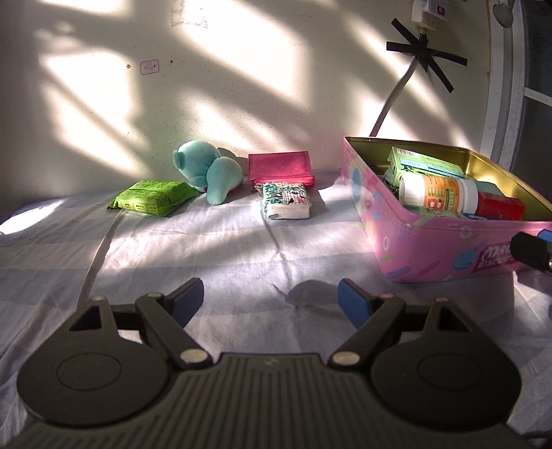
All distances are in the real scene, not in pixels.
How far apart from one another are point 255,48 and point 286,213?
27.4 cm

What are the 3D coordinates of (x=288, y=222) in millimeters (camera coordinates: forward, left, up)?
(313, -23, 0)

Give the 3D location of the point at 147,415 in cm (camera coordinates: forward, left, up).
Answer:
(3.7, 2.5, -4.0)

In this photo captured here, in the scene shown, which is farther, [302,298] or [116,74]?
[116,74]

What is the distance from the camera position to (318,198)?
1.223 ft

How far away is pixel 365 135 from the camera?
0.452m

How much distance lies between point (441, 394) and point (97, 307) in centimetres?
11.2

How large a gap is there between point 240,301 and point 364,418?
179 mm

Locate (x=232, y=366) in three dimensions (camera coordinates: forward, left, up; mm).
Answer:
(56, 9, -36)

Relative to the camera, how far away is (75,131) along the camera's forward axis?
36.4 cm

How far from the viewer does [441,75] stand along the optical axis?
1.271 feet

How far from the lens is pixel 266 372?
5.5cm

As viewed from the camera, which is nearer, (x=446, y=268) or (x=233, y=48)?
(x=446, y=268)

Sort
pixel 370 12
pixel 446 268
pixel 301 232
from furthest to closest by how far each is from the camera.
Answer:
pixel 370 12, pixel 301 232, pixel 446 268

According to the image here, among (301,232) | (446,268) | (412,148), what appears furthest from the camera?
(412,148)

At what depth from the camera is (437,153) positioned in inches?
16.89

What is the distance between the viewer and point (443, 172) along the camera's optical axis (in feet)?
1.024

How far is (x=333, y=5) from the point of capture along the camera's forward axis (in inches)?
12.27

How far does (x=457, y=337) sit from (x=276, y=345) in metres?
0.138

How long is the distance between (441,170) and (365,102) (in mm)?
192

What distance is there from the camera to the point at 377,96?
41.1 centimetres

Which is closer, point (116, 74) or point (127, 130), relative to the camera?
point (116, 74)

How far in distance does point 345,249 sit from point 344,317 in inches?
3.54
